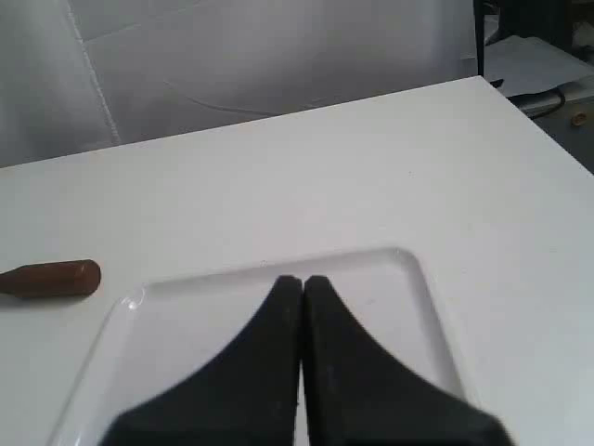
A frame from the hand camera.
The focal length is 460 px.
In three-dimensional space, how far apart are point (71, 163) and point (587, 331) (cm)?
67.0 cm
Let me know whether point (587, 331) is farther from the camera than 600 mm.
no
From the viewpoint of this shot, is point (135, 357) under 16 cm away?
no
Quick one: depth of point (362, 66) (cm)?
75.8 cm
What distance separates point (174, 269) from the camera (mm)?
434 mm
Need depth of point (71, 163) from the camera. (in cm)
69.1 cm
